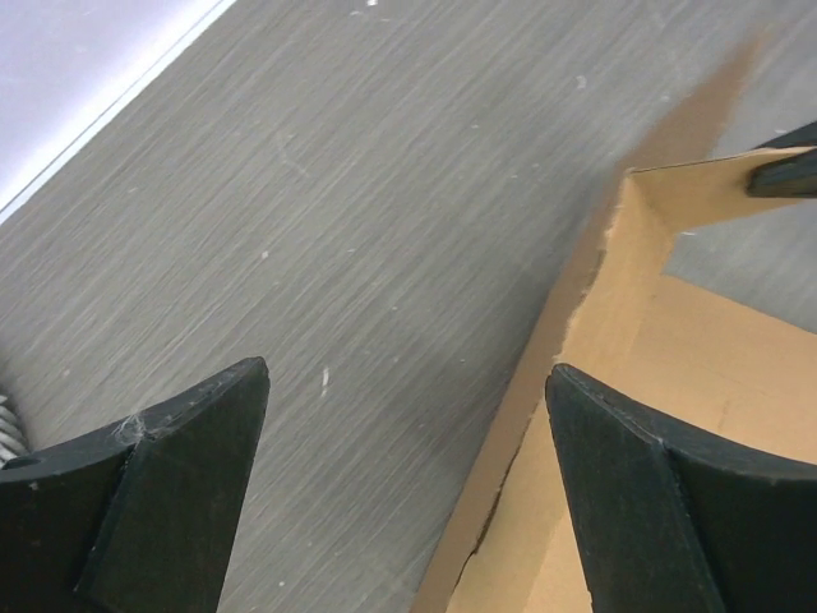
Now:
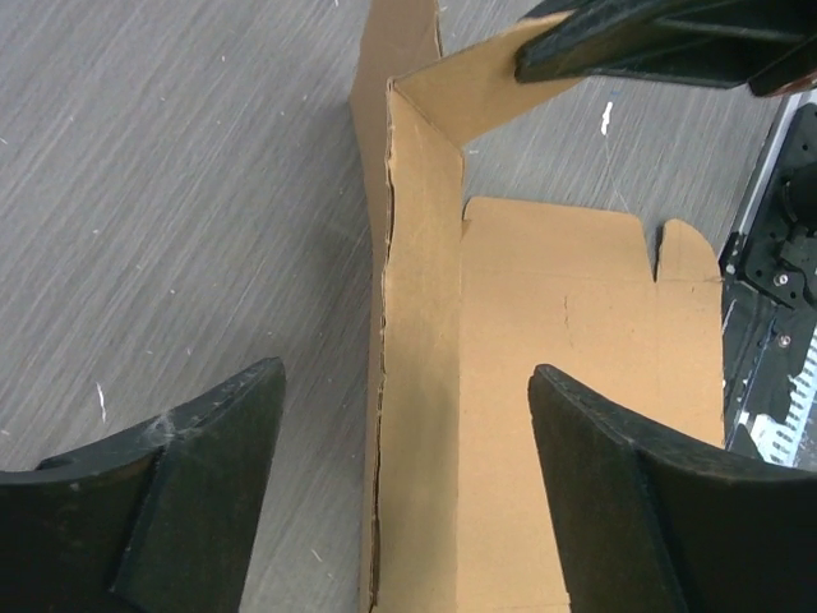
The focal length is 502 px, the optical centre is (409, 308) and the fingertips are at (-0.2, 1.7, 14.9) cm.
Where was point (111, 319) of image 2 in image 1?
[346, 320]
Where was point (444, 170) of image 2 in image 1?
[651, 249]
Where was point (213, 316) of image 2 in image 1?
[421, 335]
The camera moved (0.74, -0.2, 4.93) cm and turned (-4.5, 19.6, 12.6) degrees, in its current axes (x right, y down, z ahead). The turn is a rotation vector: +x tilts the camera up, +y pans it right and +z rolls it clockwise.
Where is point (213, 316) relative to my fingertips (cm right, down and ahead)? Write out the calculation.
In image 1: (421, 335)
Lens distortion: small
Without the rotation = (421, 335) rotated by (4.5, -19.6, -12.6) degrees = (247, 312)
Disparity in x = 247 - 213 = 34 px
Pixels from centre = 247 - 409 = -162 px
Depth = (focal length * move right - pixels from centre * move ahead) / disparity = (502 * 0.74 - (-162) * 4.93) / 34 = (371.48 - (-798.66)) / 34 = 1170.14 / 34 = 34.4 cm
Right of the camera = (x - centre x) * depth / focal length = (213 - 409) * 34.4 / 502 = -13.4 cm
Down from the camera = (y - centre y) * depth / focal length = (316 - 308) * 34.4 / 502 = 0.5 cm
From the fingertips = (right, down, depth) - fingertips = (-13.4, 0.5, 34.4) - (-0.2, 1.7, 14.9) = (-13.2, -1.2, 19.5) cm
Would the fingertips close on that exact spot? no
